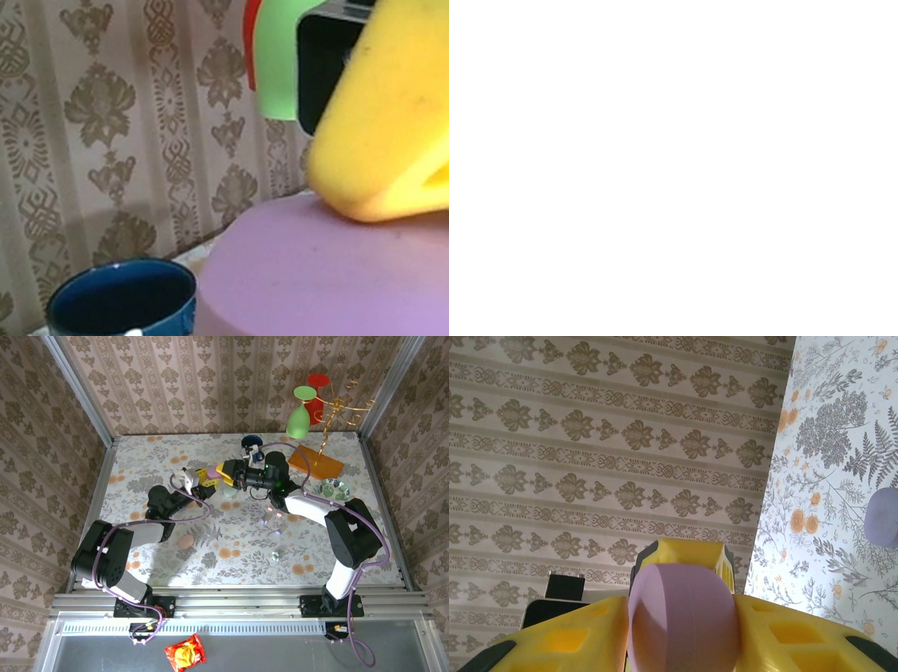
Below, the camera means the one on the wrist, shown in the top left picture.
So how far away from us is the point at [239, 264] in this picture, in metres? The depth is 0.076 metres.
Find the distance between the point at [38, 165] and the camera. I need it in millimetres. The depth is 545 millimetres.
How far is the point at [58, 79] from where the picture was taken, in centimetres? That's 54.3 centimetres.
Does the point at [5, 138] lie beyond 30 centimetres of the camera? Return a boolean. True
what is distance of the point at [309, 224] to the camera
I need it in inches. Approximately 3.3 inches.
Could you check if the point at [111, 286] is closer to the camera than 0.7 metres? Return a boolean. True
